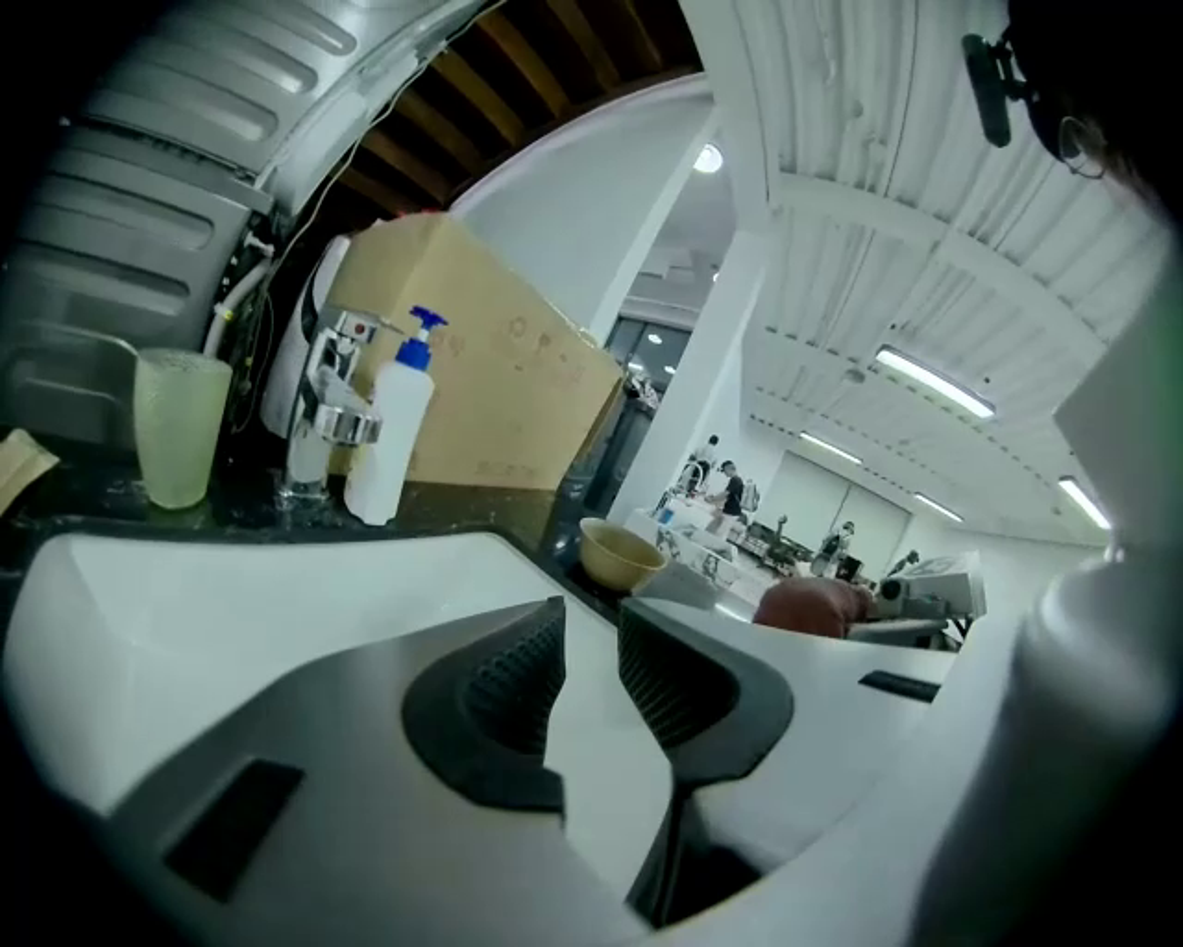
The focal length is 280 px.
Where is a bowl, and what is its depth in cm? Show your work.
Location: (618, 561)
Edges: (581, 541), (652, 577)
Span in pixels = sqrt((652 - 581)^2 + (577 - 541)^2) = 80 px
True span ≈ 9.3 cm
Distance from the camera = focal length * true span / span in pixels = 280 * 9.3 / 80 = 32.5 cm
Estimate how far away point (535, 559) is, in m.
0.334
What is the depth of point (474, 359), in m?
0.353
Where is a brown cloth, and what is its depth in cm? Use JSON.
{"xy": [810, 607], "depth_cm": 13.3}
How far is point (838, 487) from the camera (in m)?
4.355
